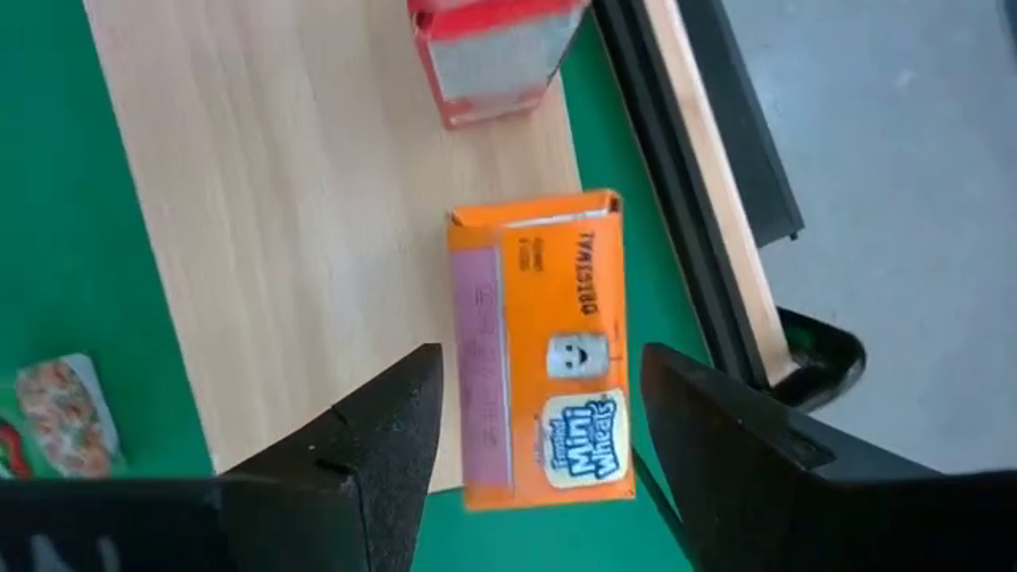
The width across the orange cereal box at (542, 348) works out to 1.5 inches.
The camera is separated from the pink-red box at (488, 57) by 5.2 inches.
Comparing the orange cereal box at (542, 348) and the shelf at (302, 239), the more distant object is the shelf.
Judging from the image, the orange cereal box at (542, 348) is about 2.7 inches long.
